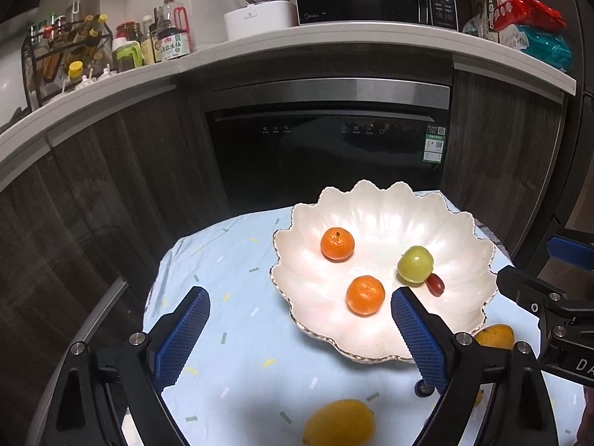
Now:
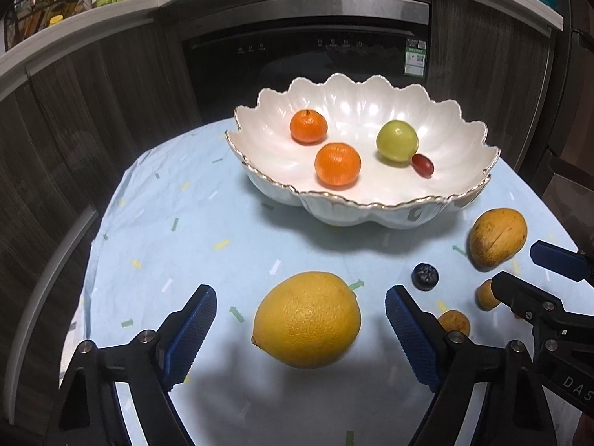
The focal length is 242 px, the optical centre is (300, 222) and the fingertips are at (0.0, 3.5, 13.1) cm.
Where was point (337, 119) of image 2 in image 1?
[363, 233]
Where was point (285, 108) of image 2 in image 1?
[317, 225]
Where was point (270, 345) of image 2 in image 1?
[315, 445]
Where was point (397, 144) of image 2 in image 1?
[415, 270]
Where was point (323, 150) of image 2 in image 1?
[353, 285]
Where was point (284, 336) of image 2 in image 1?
[324, 439]
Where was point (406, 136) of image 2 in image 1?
[423, 262]
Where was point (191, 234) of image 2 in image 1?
[240, 350]
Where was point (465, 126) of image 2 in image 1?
[476, 243]
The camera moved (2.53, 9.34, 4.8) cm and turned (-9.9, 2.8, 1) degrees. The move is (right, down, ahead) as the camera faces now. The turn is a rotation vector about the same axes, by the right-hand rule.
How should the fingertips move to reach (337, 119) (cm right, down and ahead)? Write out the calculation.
Match in image 1: (363, 233)
Lens distortion: too large to triangulate
Depth by eye ~ 32.2 cm
Right of the camera ~ 5.2 cm
Down from the camera ~ -14.8 cm
Offset = (right, down, depth) - fingertips = (5.2, -14.8, 32.2) - (0.0, 3.5, 13.1) = (5.2, -18.3, 19.1) cm
Would closing now pinch that exact spot? no
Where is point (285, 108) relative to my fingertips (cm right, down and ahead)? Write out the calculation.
Match in image 1: (317, 225)
Lens distortion: too large to triangulate
Depth by eye ~ 30.0 cm
Right of the camera ~ -2.0 cm
Down from the camera ~ -15.4 cm
Offset = (right, down, depth) - fingertips = (-2.0, -15.4, 30.0) - (0.0, 3.5, 13.1) = (-2.0, -18.9, 16.9) cm
Would closing now pinch that exact spot? no
